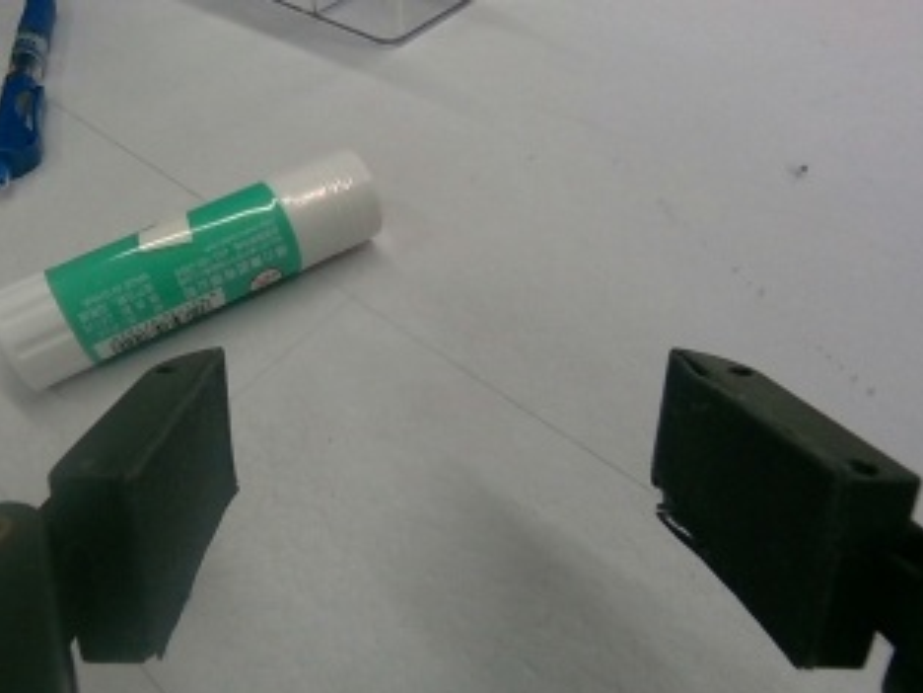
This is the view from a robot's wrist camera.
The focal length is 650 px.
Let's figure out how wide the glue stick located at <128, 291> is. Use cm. Around 2 centimeters across.
